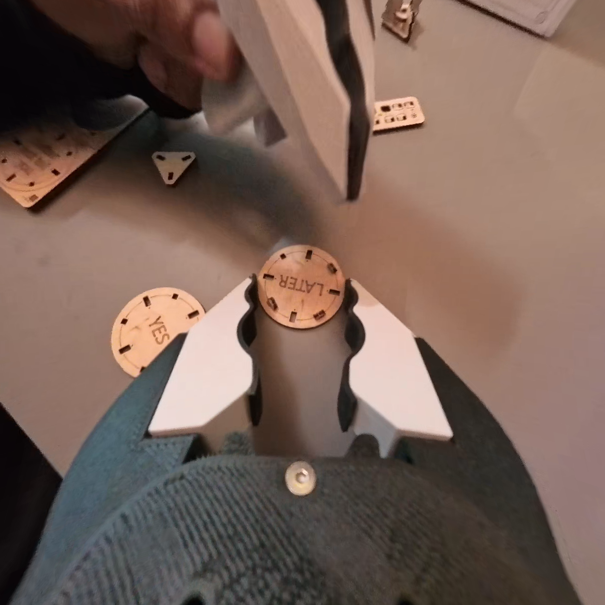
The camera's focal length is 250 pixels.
larger camera distance the point at column 95, row 319 or the point at column 541, row 159	the point at column 541, row 159
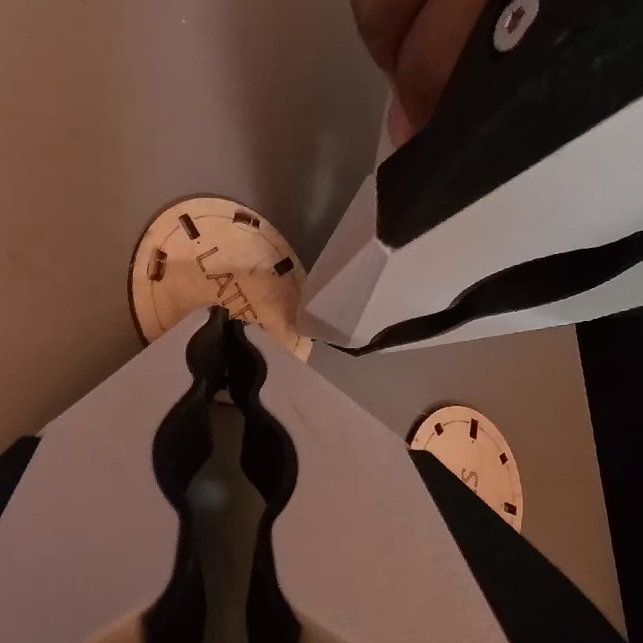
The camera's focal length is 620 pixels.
larger camera distance the point at column 613, row 1 or the point at column 375, row 363	the point at column 375, row 363
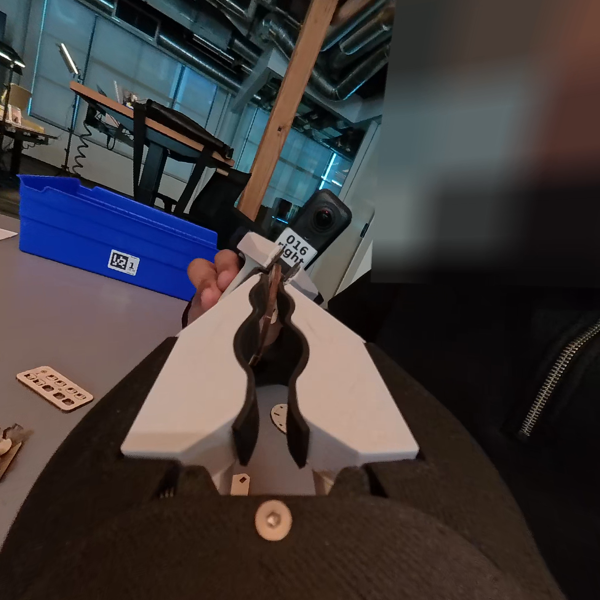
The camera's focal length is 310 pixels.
larger camera distance the point at column 52, row 181 or the point at column 149, row 339	the point at column 52, row 181
